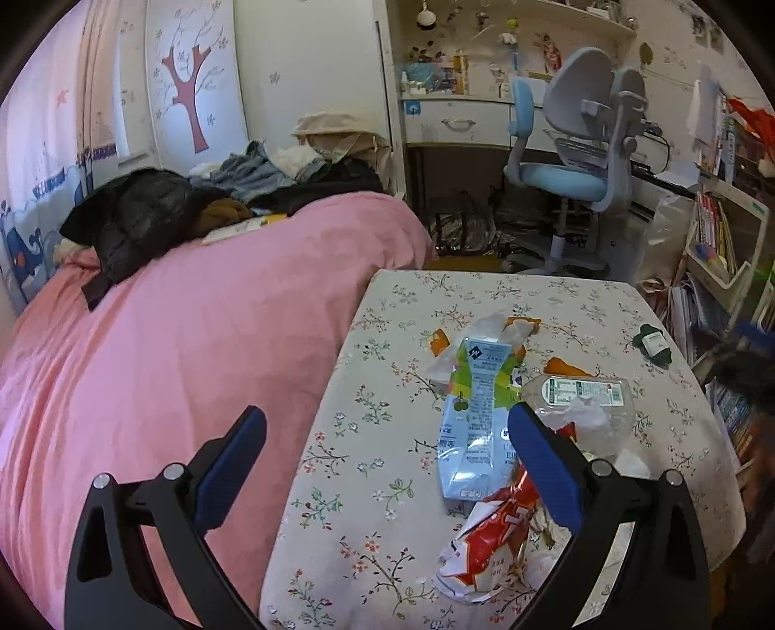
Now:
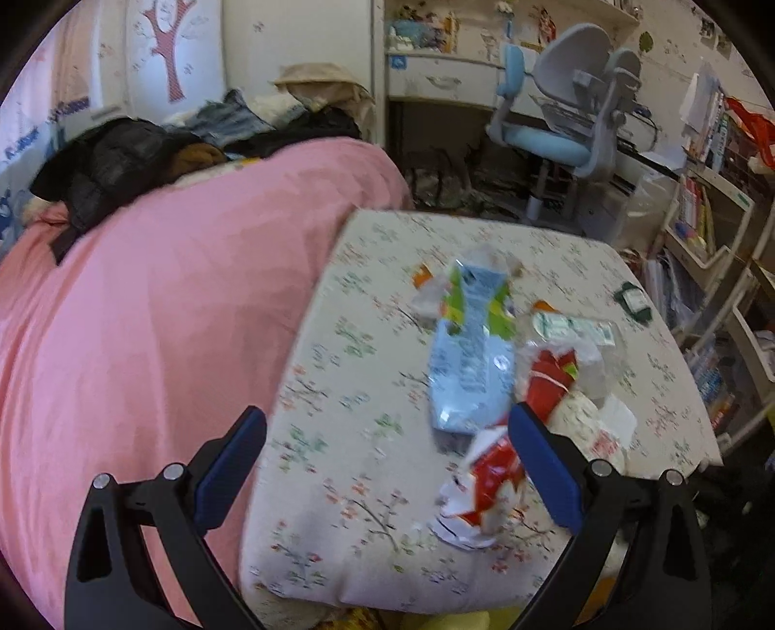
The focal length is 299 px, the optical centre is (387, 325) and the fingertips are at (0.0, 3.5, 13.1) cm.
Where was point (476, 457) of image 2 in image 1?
[471, 527]
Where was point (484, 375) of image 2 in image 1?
[488, 447]
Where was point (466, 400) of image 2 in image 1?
[470, 470]
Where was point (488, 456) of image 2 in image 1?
[481, 527]
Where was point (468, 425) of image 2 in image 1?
[470, 494]
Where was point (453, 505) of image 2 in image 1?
[449, 567]
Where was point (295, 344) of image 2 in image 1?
[317, 411]
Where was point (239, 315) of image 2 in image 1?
[264, 381]
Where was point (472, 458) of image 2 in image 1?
[467, 528]
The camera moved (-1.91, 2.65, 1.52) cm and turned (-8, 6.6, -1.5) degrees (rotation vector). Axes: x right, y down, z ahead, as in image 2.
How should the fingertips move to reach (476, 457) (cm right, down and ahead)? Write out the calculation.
Match in image 1: (471, 527)
Lens distortion: too large to triangulate
Estimated depth ≈ 14.9 cm
Right of the camera ≈ 5.0 cm
Down from the camera ≈ 7.3 cm
From the fingertips = (right, down, depth) - fingertips = (5.0, 7.3, 14.9) - (0.0, 3.5, 13.1) = (5.0, 3.8, 1.8) cm
Between the fingers? no
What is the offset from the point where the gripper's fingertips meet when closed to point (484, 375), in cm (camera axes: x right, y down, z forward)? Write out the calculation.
Match in image 1: (488, 447)
Lens distortion: too large to triangulate
Estimated depth ≈ 19.2 cm
Right of the camera ≈ 6.6 cm
Down from the camera ≈ 3.4 cm
From the fingertips = (right, down, depth) - fingertips = (6.6, 3.4, 19.2) - (0.0, 3.5, 13.1) = (6.6, -0.1, 6.1) cm
Between the fingers? no
